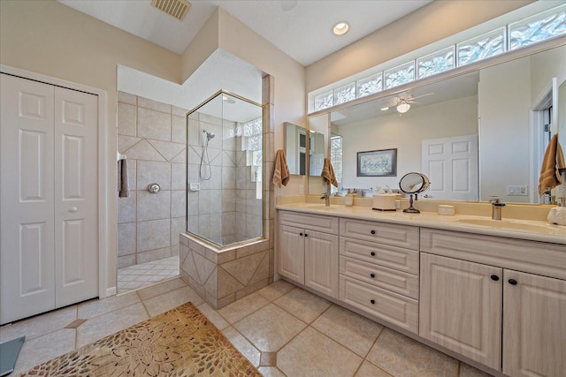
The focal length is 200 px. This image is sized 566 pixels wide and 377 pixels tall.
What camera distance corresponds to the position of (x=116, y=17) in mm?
1974

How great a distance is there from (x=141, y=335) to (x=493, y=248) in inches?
94.6

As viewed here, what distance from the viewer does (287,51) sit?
2.48m

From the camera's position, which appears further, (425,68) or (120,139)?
(120,139)

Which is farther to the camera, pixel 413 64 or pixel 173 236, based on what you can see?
pixel 173 236

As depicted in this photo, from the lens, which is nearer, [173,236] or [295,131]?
[295,131]

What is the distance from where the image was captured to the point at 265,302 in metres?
1.94

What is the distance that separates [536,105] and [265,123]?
223 cm

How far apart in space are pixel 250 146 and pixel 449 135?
203 centimetres

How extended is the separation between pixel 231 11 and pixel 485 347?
3.18m

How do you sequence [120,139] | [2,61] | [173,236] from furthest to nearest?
[173,236], [120,139], [2,61]

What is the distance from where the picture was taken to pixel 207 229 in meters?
2.32

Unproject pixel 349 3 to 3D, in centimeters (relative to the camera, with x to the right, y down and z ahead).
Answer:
(62, -172, 185)

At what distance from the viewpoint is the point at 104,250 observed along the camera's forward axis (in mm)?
2004

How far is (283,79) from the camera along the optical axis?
97.7 inches

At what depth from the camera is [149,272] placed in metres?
2.61

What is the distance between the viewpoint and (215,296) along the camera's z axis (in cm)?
183

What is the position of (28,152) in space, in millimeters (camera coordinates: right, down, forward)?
(-2146, -306, 1679)

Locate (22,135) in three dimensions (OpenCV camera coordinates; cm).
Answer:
(-217, -44, 165)

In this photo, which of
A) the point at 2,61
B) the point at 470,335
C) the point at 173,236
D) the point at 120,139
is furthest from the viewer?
the point at 173,236

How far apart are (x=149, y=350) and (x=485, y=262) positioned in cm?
220

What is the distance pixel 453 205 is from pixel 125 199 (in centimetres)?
381

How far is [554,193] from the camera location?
4.54 ft
